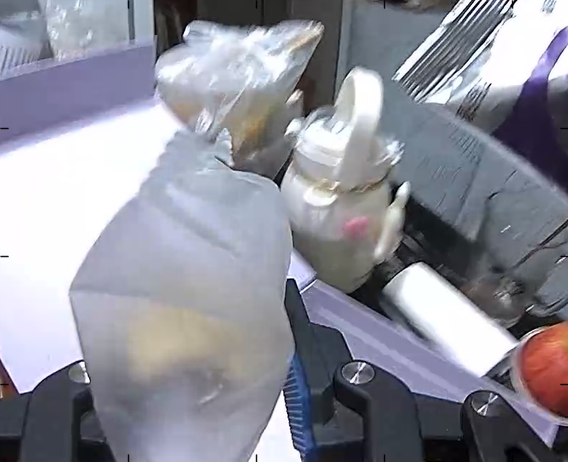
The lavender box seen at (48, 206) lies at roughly 27.2 cm from the camera.
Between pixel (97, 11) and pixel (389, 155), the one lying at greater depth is pixel (97, 11).
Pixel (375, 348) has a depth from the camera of 32.1 cm.
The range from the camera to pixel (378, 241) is 34.9 cm.
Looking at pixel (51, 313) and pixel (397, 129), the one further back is pixel (397, 129).
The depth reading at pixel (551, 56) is 8.5 cm.
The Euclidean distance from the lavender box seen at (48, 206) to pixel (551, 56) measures 29.6 cm.
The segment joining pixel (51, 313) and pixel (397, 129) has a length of 75.5 cm.
